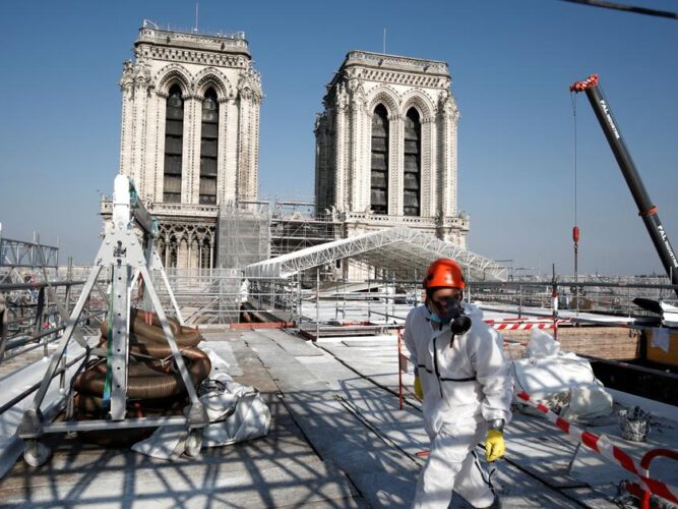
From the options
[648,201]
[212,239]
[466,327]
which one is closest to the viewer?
[466,327]

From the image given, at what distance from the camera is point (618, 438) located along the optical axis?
15.1ft

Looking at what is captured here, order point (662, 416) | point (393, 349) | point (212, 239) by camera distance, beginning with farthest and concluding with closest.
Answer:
point (212, 239)
point (393, 349)
point (662, 416)

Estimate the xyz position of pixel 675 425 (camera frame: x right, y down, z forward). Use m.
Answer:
(3.47, 1.76, 5.06)

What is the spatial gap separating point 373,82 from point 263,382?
41446mm

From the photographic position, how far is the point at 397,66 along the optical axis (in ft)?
148

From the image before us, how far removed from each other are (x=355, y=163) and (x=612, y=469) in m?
39.5

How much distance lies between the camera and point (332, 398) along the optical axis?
20.0 feet

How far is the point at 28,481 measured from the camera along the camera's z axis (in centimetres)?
353

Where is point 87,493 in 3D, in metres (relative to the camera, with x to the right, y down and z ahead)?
(-1.80, 1.70, 3.34)

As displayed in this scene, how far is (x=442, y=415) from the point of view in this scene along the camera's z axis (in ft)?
9.95

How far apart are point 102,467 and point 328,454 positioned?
188cm

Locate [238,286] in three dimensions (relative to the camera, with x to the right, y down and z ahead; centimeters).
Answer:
(-471, 149, 2207)

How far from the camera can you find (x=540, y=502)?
3.38m

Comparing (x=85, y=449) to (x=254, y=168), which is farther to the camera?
(x=254, y=168)

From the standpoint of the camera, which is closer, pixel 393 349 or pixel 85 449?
pixel 85 449

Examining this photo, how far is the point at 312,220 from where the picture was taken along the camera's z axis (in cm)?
4100

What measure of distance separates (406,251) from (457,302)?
29201mm

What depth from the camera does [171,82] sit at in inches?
1563

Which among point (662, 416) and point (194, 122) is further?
point (194, 122)

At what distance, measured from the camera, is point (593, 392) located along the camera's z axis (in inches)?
206

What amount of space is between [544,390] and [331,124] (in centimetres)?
4488

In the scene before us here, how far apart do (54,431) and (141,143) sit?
38090 mm
